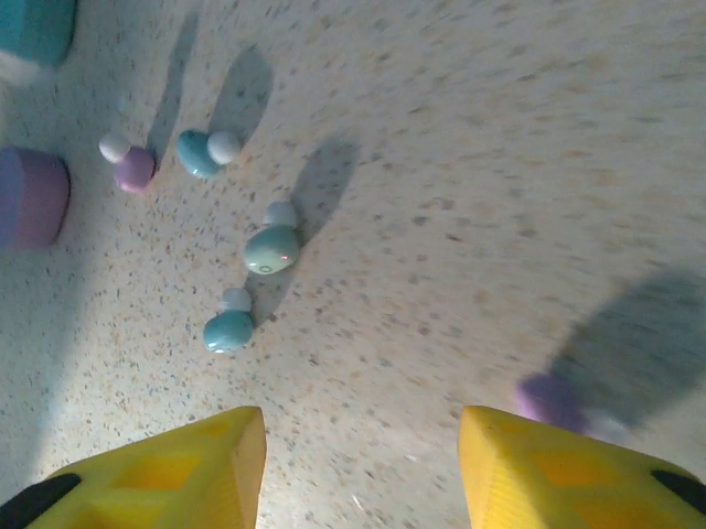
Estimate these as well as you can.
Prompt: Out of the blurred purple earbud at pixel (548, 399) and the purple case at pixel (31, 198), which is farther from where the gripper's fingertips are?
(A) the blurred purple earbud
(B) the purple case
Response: (B) the purple case

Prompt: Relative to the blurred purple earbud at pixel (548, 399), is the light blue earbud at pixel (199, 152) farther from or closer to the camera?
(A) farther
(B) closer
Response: (A) farther

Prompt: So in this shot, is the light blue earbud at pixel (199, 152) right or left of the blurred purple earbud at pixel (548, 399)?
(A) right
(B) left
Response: (B) left

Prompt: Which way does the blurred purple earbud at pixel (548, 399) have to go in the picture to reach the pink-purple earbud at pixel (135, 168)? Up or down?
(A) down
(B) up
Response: (B) up

